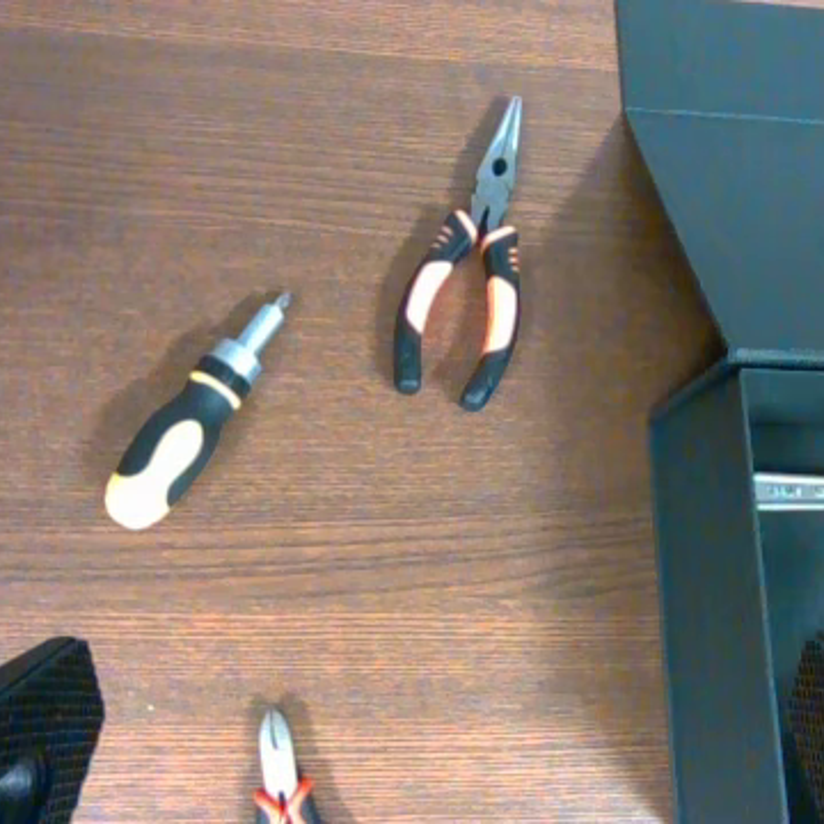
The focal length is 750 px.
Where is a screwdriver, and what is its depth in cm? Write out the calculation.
Pixel: (170, 447)
Endpoints: (117, 522), (288, 293)
Span in pixels = √((288 - 117)² + (522 - 293)²) = 286 px
Physical span ≈ 12.0 cm
Distance = focal length × physical span / span in pixels = 750 × 12.0 / 286 = 31.5 cm
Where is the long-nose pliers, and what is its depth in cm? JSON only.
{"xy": [472, 227], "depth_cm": 34.7}
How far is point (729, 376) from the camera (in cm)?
28.3
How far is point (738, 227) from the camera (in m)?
0.33
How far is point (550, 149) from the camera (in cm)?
38.0
